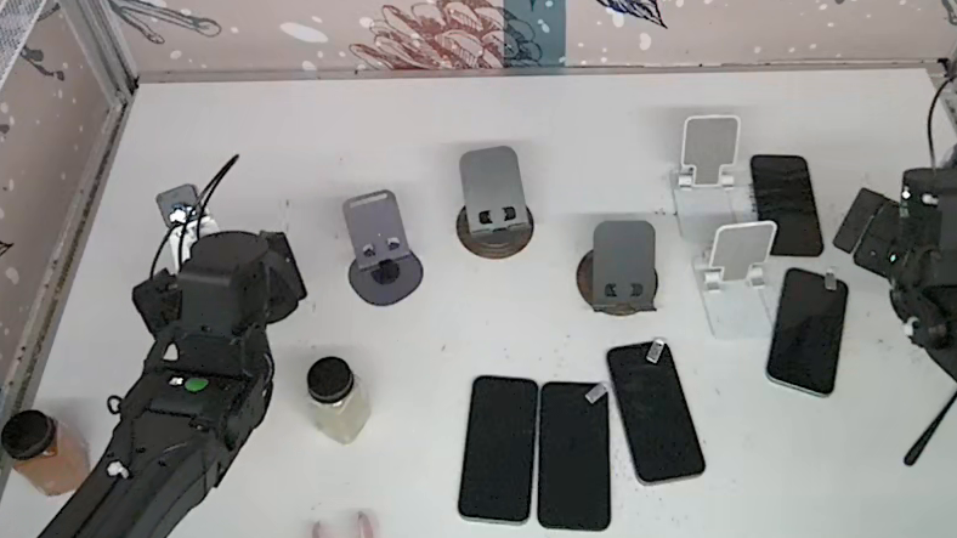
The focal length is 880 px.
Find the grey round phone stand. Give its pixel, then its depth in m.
(388, 270), 1.020 m
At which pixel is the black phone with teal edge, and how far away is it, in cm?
(804, 352), 111.8 cm
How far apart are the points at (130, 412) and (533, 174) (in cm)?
62.3
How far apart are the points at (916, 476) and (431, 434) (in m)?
0.486
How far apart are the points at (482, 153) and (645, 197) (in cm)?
22.1
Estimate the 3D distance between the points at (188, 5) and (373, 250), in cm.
46.9
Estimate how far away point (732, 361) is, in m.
0.951
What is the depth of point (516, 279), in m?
1.028
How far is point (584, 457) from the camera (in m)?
0.884
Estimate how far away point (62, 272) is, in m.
1.089
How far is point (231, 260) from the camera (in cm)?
64.6
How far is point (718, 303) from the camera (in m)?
0.987
